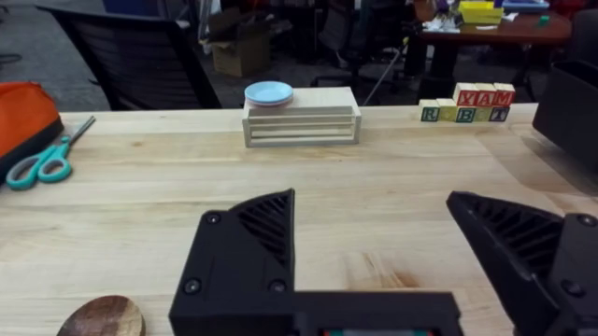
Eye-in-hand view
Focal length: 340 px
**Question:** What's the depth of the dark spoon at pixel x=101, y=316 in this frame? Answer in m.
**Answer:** 0.301m.

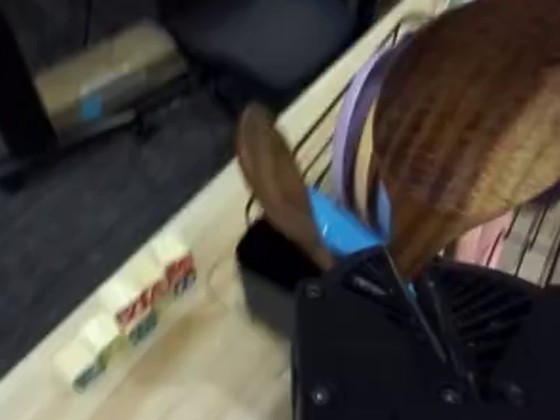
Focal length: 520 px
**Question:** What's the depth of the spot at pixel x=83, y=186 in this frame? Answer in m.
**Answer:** 1.741m.

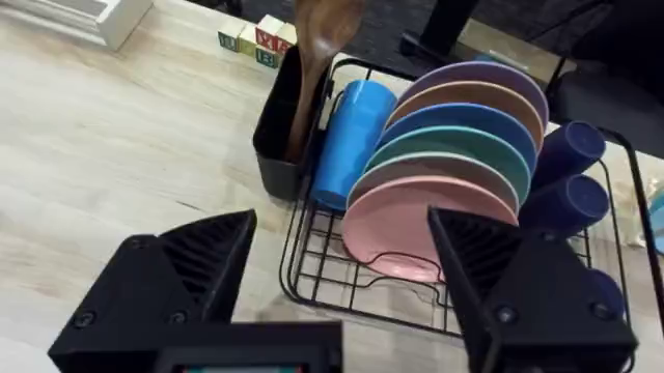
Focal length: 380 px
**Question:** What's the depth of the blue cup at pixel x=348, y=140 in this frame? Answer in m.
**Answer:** 0.431m.

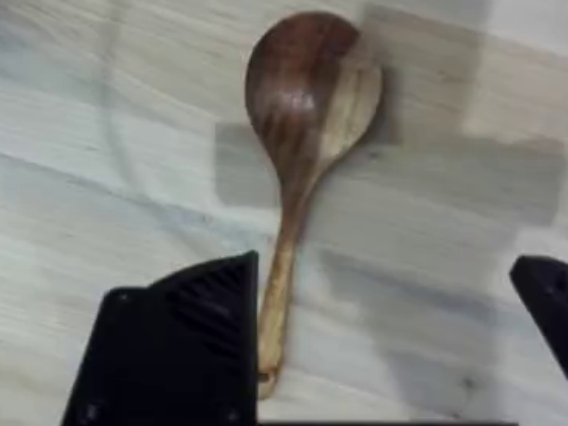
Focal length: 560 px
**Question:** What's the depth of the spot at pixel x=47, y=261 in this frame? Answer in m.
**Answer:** 0.364m.

